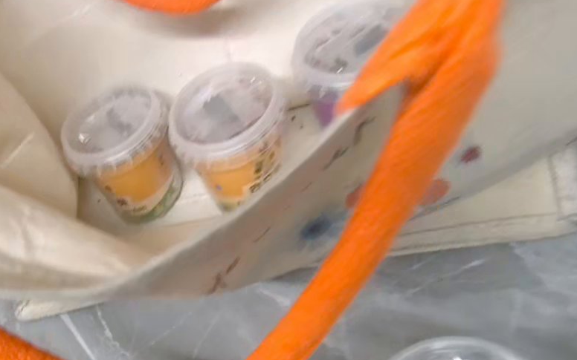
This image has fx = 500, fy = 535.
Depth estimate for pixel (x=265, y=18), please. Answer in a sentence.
Pixel (x=265, y=18) appears at a camera distance of 13.5 in.

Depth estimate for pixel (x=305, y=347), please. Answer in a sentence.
Pixel (x=305, y=347) appears at a camera distance of 6.1 in.

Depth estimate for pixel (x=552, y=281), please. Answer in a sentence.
Pixel (x=552, y=281) appears at a camera distance of 10.7 in.

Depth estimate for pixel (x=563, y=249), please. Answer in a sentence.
Pixel (x=563, y=249) appears at a camera distance of 11.1 in.

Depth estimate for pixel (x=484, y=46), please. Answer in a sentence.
Pixel (x=484, y=46) appears at a camera distance of 3.6 in.

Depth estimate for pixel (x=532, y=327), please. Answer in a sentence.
Pixel (x=532, y=327) appears at a camera distance of 10.2 in.

